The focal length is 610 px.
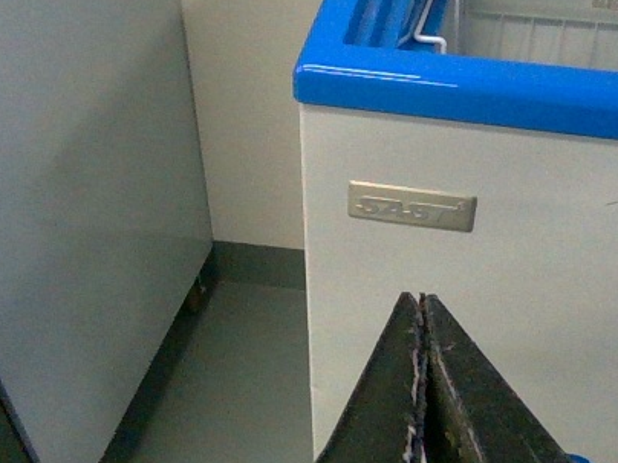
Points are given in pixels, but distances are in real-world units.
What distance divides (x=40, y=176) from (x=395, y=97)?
0.46 metres

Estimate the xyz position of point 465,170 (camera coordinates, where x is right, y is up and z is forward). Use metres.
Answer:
(0.081, 0.031, 0.308)

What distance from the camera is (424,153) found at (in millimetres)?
308

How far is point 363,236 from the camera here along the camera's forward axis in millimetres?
350

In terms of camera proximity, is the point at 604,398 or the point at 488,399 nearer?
the point at 488,399

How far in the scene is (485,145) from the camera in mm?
296

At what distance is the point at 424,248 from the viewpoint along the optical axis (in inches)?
13.55

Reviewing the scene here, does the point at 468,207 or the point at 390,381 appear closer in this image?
the point at 390,381

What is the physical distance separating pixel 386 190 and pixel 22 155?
0.42 m

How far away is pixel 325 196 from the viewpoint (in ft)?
1.11

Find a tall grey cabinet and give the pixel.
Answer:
(26, 118)

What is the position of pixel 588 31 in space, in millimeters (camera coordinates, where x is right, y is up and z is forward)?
(340, 243, 701)

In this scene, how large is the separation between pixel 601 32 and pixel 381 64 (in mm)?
543

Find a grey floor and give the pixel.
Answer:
(240, 379)

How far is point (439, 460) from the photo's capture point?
8.2 cm

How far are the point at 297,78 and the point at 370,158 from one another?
0.06m

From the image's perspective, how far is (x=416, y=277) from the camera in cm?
35.8

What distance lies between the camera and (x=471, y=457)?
6.9 cm
